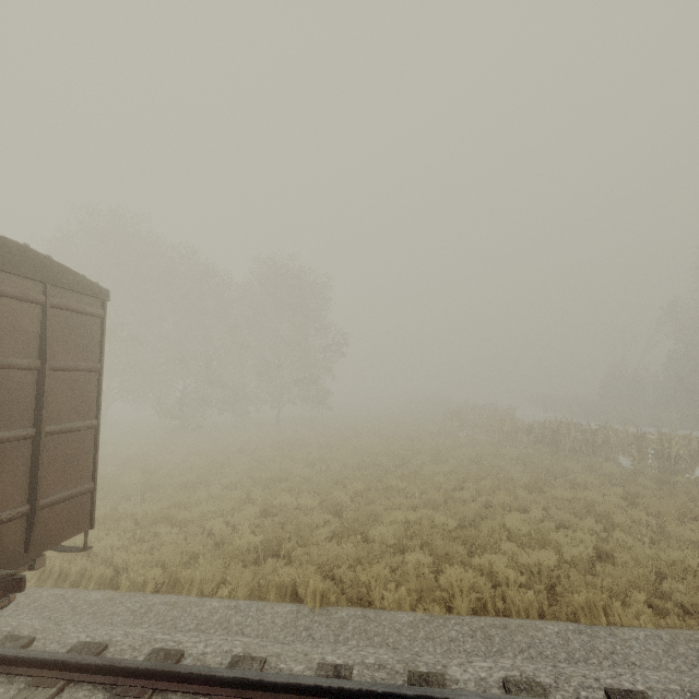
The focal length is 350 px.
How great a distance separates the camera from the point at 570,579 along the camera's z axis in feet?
20.2

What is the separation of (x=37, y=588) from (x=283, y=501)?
5362 mm

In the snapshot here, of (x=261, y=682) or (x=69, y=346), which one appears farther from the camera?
(x=69, y=346)

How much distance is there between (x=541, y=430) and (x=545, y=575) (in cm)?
1573

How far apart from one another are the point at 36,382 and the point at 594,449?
21878 millimetres

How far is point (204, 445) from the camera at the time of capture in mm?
18984

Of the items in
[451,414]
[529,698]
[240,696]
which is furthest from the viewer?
[451,414]

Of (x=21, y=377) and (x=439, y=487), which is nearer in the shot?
(x=21, y=377)

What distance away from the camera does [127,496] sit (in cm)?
1183

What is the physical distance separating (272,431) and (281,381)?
4.65 meters

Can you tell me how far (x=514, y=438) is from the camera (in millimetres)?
19797

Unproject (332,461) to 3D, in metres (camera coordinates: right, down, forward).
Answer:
(-0.74, 4.90, 15.30)

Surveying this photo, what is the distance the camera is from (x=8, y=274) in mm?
4184

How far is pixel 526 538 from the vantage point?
7863 millimetres

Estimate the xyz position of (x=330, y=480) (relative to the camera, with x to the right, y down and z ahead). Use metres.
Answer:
(-0.69, 4.74, 12.70)

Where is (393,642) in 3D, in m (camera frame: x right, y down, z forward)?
(0.59, 3.91, 4.66)

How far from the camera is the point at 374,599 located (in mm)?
6008

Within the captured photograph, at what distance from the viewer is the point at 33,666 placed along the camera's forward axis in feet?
13.1

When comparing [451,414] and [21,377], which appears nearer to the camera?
[21,377]

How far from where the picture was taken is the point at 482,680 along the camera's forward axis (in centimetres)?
388

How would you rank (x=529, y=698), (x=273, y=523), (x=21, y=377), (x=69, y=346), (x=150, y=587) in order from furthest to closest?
(x=273, y=523) → (x=150, y=587) → (x=69, y=346) → (x=21, y=377) → (x=529, y=698)

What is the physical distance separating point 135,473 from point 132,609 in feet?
32.4
